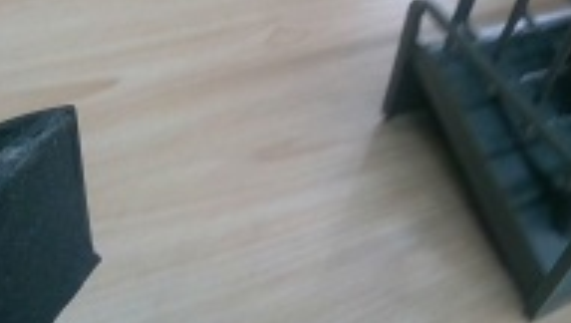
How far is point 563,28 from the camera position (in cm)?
23.3

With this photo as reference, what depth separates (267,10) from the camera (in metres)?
0.288

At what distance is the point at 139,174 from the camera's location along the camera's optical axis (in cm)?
22.3

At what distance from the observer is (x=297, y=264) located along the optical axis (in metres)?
0.207

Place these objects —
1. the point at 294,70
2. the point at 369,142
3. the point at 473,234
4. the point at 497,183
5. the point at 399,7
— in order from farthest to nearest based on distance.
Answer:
the point at 399,7, the point at 294,70, the point at 369,142, the point at 473,234, the point at 497,183

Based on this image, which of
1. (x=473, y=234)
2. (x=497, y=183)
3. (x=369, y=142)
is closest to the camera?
(x=497, y=183)

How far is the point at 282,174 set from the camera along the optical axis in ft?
0.749

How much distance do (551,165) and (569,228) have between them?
0.021 metres

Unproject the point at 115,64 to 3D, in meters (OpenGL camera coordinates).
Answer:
(-0.066, 0.038, -0.256)

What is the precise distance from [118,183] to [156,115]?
0.111ft

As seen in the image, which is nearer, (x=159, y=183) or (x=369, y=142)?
(x=159, y=183)

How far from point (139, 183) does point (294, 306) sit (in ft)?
0.219

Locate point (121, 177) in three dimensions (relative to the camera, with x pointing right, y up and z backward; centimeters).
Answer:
(-5.4, -0.5, -22.1)

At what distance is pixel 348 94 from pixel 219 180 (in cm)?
6.8

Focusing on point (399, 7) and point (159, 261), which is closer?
point (159, 261)

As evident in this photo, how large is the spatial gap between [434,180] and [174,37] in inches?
4.79

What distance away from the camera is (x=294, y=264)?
0.206 m

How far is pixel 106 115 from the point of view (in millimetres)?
239

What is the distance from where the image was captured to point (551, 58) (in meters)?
0.227

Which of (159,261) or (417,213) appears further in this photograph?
(417,213)

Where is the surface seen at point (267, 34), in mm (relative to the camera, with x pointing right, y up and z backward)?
(-7, 55, -278)

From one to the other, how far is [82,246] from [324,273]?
122 mm

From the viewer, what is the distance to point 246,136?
23.8 cm
